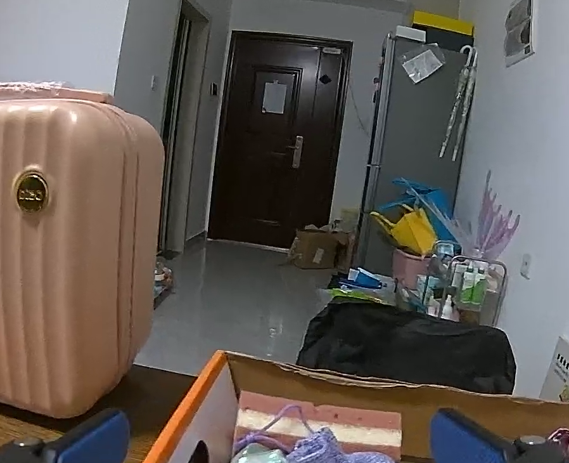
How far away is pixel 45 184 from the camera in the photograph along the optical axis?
0.272 meters

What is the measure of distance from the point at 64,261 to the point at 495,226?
6.623 ft

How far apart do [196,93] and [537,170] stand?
9.496ft

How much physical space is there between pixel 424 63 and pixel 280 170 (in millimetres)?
2195

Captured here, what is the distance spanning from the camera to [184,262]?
375.0 centimetres

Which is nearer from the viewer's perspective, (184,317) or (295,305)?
(184,317)

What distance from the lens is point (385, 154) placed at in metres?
2.789

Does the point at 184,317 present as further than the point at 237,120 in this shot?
No

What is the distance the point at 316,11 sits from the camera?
4328mm

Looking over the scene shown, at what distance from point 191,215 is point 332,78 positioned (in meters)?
1.885

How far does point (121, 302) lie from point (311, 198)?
4357mm

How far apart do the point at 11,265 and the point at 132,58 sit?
2.614 meters

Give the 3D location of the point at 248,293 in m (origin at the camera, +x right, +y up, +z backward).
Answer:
(-0.248, -0.418, -3.210)

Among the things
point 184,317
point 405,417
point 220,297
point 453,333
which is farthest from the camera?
point 220,297

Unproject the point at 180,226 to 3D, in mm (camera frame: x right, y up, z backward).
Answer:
(-851, 49, -3859)

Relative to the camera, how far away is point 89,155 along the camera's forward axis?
277mm

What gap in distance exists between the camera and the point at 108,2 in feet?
7.681

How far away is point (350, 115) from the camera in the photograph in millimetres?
4488

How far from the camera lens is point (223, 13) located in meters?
4.222

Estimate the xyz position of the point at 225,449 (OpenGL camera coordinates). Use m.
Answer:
(-0.040, -0.145, -0.292)

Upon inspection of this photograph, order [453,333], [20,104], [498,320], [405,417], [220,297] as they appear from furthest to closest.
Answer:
[220,297], [498,320], [453,333], [405,417], [20,104]

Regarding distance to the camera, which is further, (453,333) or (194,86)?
(194,86)

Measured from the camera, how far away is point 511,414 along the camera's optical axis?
31.3cm
